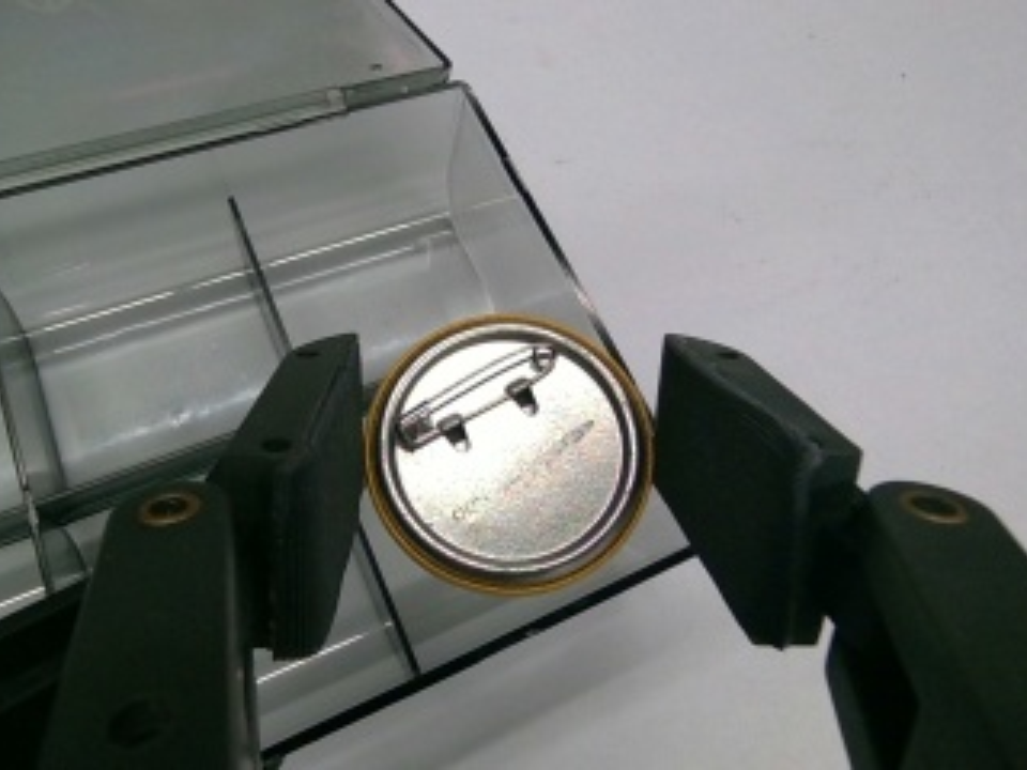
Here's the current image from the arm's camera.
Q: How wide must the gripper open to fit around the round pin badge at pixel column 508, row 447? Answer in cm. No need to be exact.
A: 4 centimeters
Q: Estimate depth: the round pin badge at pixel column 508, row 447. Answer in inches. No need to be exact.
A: 4 inches
